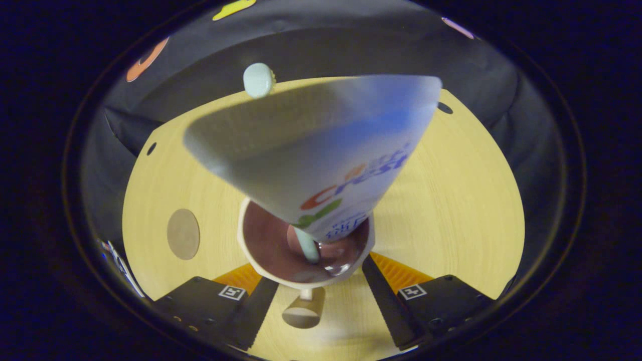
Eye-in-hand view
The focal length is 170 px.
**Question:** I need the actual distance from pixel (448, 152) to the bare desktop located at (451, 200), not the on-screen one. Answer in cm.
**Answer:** The distance is about 10.0 cm.

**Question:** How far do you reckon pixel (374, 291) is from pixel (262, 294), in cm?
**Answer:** 7.6 cm or so.

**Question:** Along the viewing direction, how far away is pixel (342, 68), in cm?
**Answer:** That's 31.0 cm.

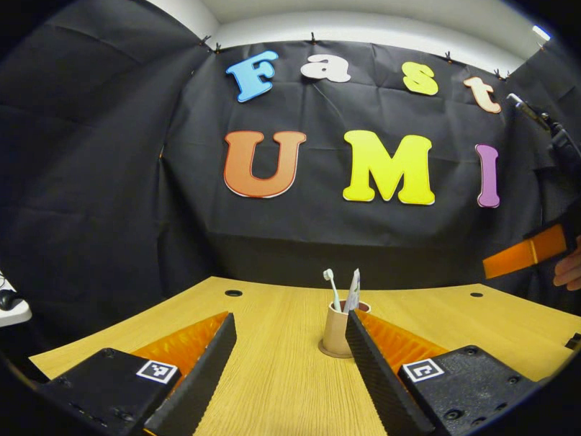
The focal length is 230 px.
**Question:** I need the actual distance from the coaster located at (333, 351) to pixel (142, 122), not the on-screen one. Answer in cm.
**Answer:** The distance is about 91.6 cm.

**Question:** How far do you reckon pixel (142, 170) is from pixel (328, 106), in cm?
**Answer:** 71.6 cm or so.

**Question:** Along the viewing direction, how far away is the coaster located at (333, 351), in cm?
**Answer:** That's 33.1 cm.

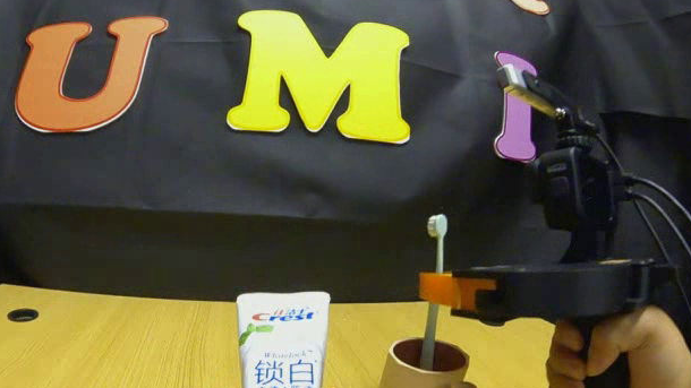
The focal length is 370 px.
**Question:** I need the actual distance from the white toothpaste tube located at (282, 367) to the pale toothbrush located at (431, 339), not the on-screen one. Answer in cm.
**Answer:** The distance is about 20.3 cm.

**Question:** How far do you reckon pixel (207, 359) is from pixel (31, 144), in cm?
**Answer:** 51.7 cm or so.

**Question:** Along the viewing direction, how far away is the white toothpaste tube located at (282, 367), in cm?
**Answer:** That's 11.6 cm.

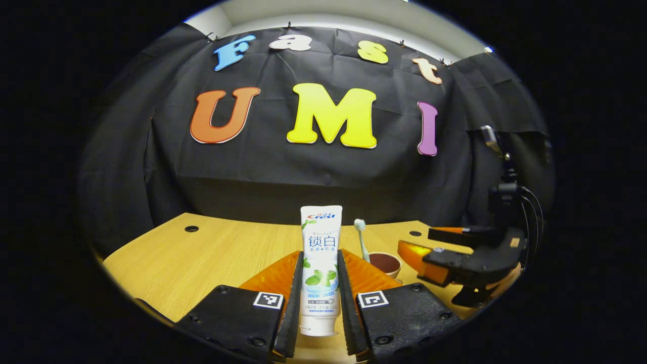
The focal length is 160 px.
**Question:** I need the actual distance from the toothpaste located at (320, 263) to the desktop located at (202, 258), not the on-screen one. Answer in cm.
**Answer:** The distance is about 35.1 cm.

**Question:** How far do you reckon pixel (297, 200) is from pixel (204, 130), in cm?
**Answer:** 48.2 cm or so.

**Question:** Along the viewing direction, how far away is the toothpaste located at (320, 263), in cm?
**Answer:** That's 11.8 cm.

